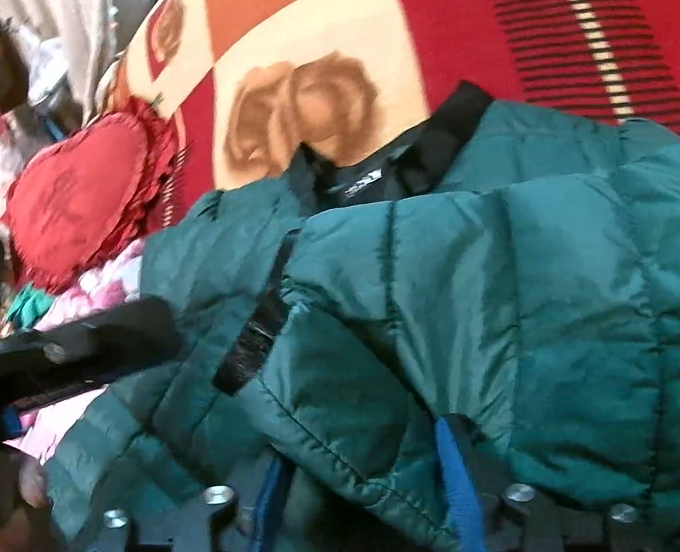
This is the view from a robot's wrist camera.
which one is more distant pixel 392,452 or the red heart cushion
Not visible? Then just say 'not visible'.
The red heart cushion
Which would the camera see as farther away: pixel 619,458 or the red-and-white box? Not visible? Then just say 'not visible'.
not visible
